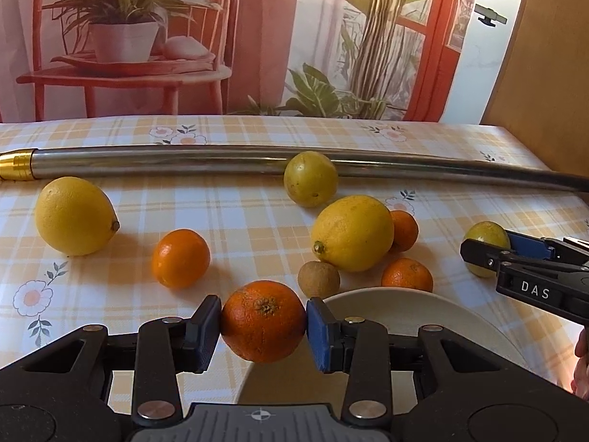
[request] Which is closer to the camera if you compare the long metal pole and the cream plate?
A. the cream plate B. the long metal pole
[reply] A.
[request] check: width of the yellow-green fruit at (310, 179) < 29 mm?
A. Yes B. No
[reply] B.
[request] camera to the yellow-green fruit at (310, 179) distance pls
A. 290 mm B. 195 mm
[reply] A.
[request] what depth is the small brown fruit at (319, 280) at
A. 229 mm B. 322 mm
[reply] A.
